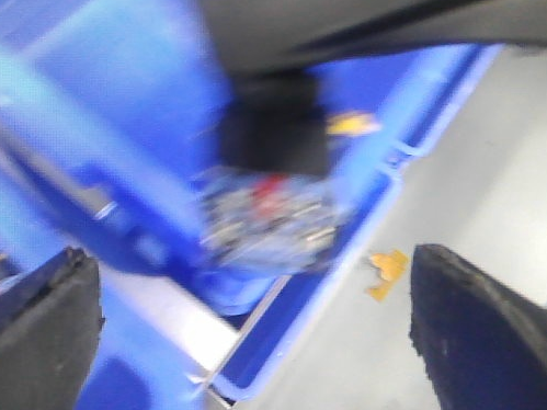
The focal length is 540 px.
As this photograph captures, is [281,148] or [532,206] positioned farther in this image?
[532,206]

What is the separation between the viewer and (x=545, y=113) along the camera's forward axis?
1.461 metres

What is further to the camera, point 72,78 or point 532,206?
point 532,206

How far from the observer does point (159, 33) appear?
0.444 metres

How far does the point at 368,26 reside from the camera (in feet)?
0.334

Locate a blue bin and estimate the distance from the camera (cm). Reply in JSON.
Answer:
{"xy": [115, 64], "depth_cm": 42.6}

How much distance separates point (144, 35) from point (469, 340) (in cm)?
41.1

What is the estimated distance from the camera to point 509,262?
130.2 centimetres

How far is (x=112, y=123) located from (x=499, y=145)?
122.7cm

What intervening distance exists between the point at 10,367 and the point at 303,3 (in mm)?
79

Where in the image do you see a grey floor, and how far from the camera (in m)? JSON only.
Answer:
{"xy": [511, 215], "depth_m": 1.343}

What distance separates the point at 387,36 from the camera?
103 millimetres

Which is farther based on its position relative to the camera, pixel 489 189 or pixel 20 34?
pixel 489 189

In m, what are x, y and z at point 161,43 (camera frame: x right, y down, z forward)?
(-0.094, -0.137, 0.442)

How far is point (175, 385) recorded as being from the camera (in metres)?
0.212

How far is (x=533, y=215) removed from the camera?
1349 mm

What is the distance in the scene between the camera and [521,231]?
1331mm

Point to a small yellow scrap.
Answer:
[389, 272]

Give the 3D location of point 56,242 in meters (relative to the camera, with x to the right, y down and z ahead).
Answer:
(-0.088, 0.015, 0.217)

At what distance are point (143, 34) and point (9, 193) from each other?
260 millimetres
